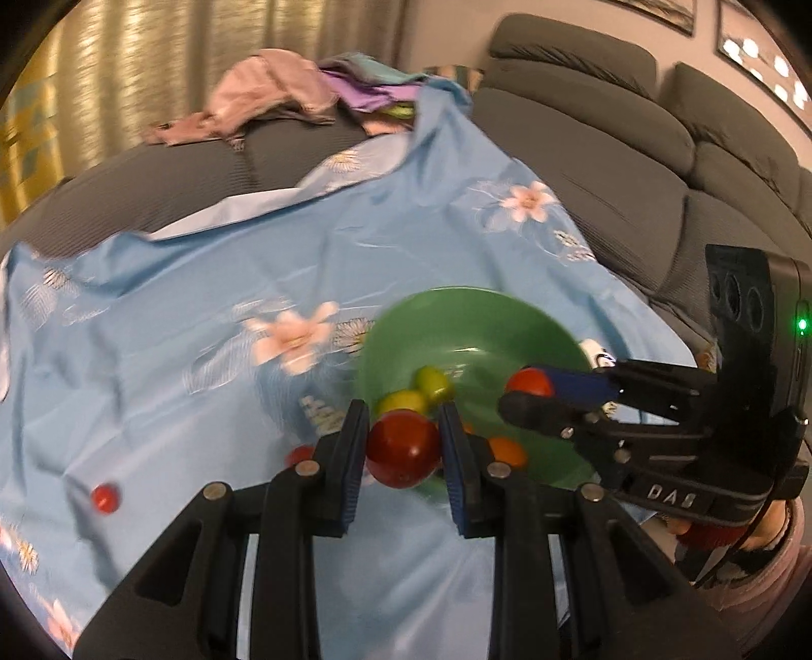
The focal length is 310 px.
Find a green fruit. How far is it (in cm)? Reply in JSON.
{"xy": [435, 386], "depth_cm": 27.6}
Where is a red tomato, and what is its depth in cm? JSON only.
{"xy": [404, 443], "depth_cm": 10.4}
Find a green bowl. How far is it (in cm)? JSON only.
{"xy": [480, 335], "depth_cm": 32.8}
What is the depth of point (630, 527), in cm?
4.8
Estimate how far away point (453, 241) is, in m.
0.536
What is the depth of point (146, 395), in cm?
22.1
